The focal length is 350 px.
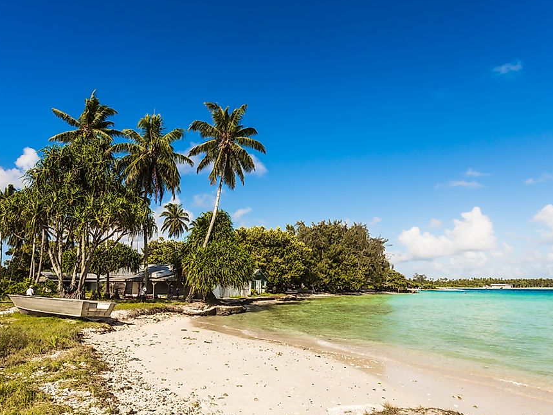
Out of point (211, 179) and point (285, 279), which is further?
point (285, 279)

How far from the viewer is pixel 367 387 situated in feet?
30.5

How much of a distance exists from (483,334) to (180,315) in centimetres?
1990

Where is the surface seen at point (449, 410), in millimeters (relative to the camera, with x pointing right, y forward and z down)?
(3736, 7398, 4380)

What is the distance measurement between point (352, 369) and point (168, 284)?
1232 inches

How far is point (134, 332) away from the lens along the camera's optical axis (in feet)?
52.1

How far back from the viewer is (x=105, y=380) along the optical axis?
796 centimetres

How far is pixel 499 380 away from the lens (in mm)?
10669

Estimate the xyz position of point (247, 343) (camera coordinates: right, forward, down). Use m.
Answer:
(-1.26, 15.17, 5.92)

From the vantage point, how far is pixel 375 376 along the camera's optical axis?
34.6 ft

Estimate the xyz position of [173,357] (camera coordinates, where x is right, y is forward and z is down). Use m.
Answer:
(-3.40, 11.55, 4.96)

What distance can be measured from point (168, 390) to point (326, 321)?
1935 cm

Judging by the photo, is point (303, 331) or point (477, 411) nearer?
point (477, 411)

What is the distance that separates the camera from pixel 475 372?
37.9 ft

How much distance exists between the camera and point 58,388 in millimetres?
7022

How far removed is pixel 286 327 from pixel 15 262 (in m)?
60.4

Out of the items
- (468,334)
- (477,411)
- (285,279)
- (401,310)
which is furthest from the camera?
(285,279)

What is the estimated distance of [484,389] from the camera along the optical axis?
9523 mm

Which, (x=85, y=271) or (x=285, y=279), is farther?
(x=285, y=279)

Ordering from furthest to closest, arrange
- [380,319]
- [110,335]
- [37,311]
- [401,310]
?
[401,310] > [380,319] > [37,311] > [110,335]

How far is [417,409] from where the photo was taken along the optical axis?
729cm

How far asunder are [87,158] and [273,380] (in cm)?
2265

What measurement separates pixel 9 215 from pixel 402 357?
82.7 feet
